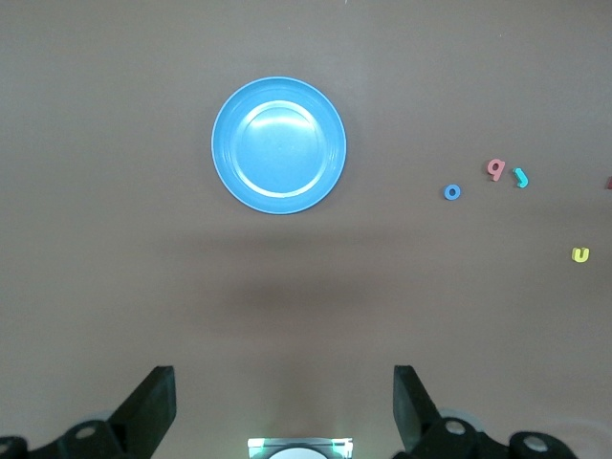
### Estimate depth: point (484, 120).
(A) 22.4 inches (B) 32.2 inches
(A) 22.4 inches

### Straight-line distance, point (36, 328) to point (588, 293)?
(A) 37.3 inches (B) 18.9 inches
(A) 37.3 inches

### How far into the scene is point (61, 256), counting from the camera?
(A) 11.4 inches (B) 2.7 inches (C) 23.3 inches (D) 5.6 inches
(C) 23.3 inches

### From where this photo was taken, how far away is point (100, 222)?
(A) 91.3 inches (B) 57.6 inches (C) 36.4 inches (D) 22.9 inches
(D) 22.9 inches

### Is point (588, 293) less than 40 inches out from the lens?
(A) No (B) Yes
(B) Yes

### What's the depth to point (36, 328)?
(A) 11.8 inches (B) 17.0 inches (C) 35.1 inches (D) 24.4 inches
(D) 24.4 inches

